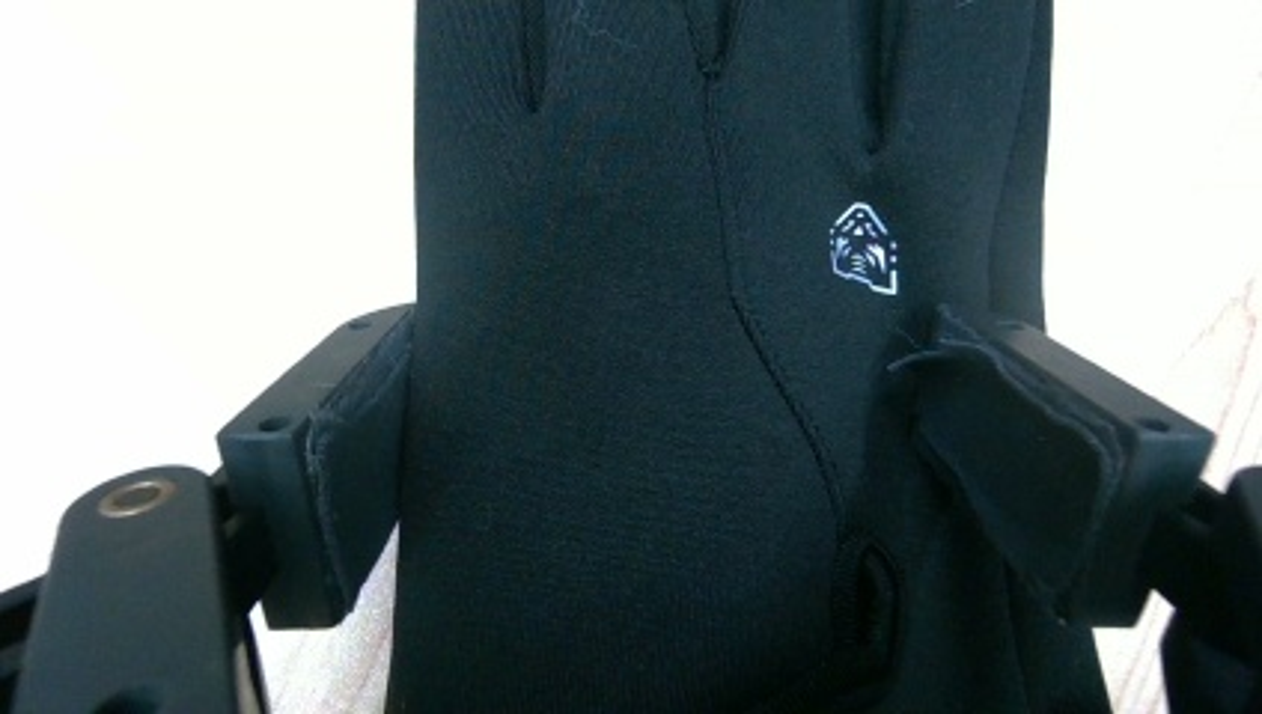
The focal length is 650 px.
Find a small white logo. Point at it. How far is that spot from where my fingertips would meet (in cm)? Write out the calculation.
Where the fingertips would meet: pixel (688, 368), depth ≈ 11.2 cm
Small white logo: pixel (864, 251), depth ≈ 10.3 cm
Forward = object depth - fingertip depth = 10.3 - 11.2 = -0.9 cm
Right of the fingertips ≈ 2.8 cm
Down from the fingertips ≈ -1.9 cm
Distance = sqrt(forward^2 + right^2 + down^2) = sqrt((-0.9)^2 + 2.8^2 + (-1.9)^2) = 3.5 cm
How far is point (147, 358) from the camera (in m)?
0.108
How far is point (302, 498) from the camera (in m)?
0.070
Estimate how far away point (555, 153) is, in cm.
10.0
